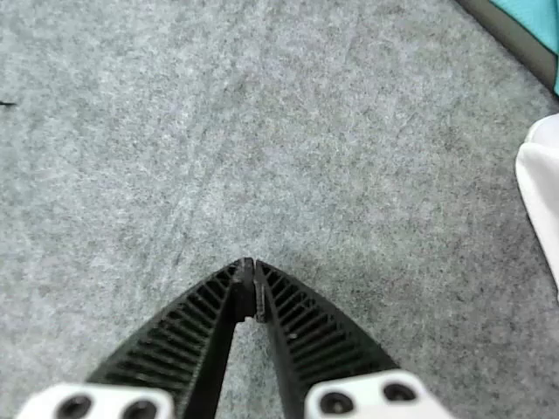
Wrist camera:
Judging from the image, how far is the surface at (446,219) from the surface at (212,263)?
Around 77 mm
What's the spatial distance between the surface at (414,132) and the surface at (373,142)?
Around 14 mm
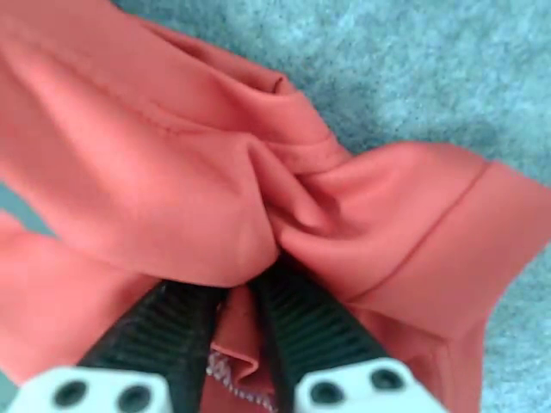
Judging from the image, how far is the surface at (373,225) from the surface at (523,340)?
Around 78 mm
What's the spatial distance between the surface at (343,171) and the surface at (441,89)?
Around 33 mm
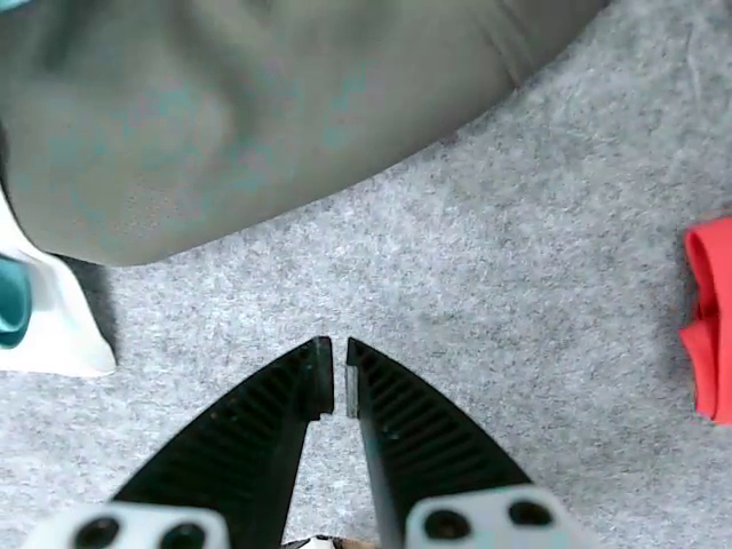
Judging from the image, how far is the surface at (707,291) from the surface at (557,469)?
Around 104 mm
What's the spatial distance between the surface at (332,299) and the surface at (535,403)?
Around 99 mm
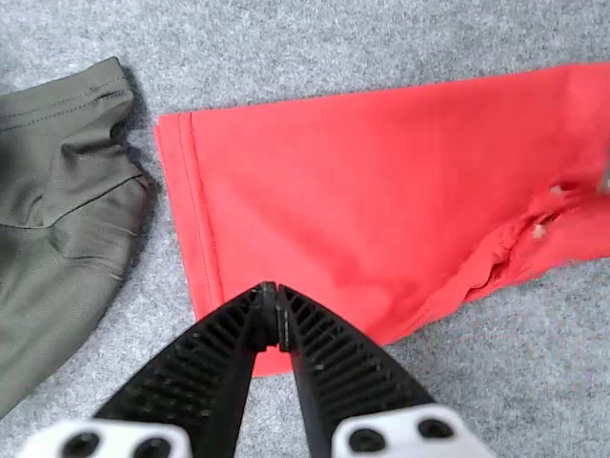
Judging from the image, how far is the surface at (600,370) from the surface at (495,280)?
Around 92 mm
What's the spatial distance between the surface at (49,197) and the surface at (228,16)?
Around 147 mm
